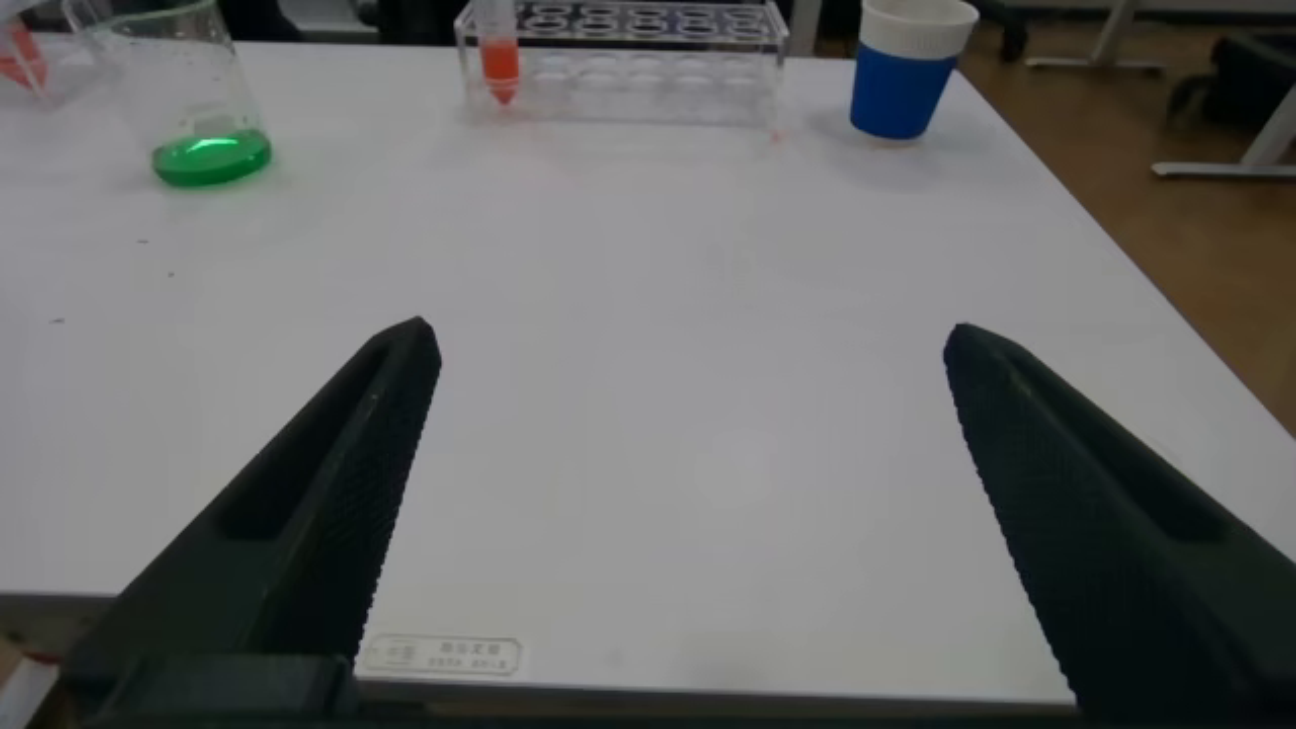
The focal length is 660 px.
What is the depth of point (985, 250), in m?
0.401
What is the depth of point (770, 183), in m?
0.454
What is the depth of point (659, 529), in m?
0.256
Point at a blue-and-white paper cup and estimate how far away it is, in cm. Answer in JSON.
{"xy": [916, 31], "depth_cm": 43.1}
